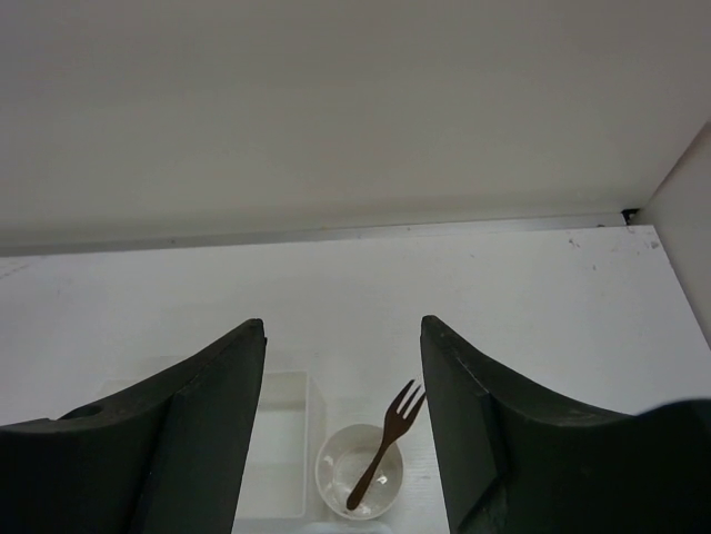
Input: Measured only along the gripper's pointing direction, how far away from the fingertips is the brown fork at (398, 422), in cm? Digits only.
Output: 5.5
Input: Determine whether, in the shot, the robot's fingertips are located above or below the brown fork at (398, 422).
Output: Above.
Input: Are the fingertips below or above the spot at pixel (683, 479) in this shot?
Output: Above.
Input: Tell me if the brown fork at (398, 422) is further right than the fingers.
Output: Yep.
